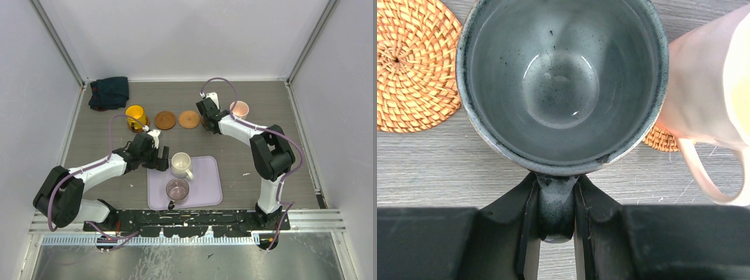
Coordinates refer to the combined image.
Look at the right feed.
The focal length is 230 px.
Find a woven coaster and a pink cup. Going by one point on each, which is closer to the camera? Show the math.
Woven coaster: pixel (412, 65), depth ≈ 16.5 cm
Pink cup: pixel (709, 99), depth ≈ 12.5 cm
Comparison: 12.5 < 16.5
Closer to the camera: pink cup
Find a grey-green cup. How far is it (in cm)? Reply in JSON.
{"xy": [561, 76], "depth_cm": 12.6}
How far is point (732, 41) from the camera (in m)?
0.113
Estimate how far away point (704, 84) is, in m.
0.127
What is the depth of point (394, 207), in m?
0.186
